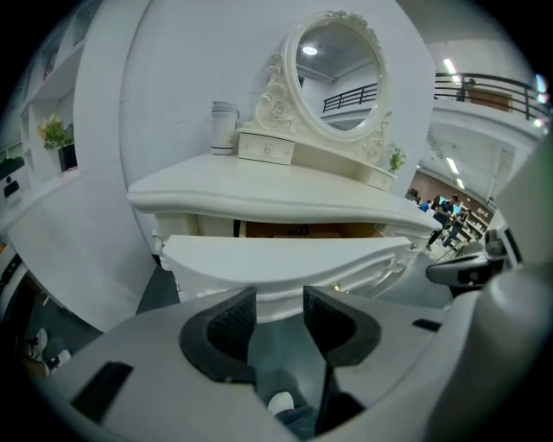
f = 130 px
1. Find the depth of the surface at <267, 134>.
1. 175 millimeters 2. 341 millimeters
2.
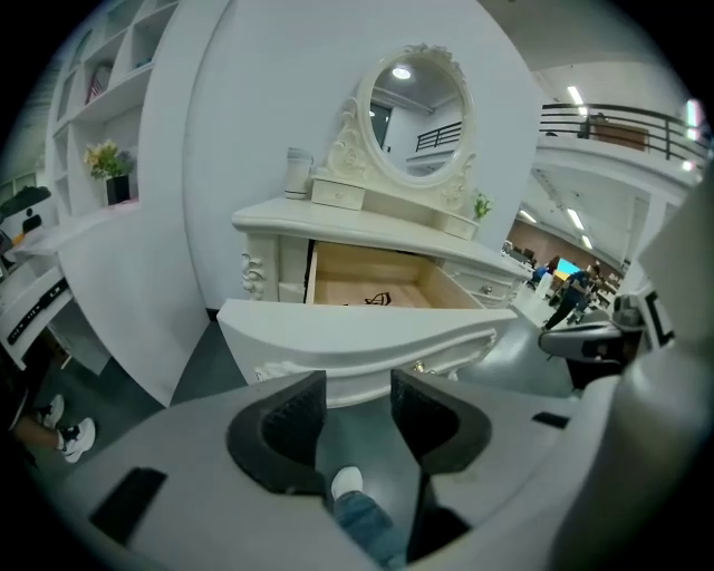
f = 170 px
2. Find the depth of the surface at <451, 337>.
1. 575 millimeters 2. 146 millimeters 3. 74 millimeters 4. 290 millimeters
2.
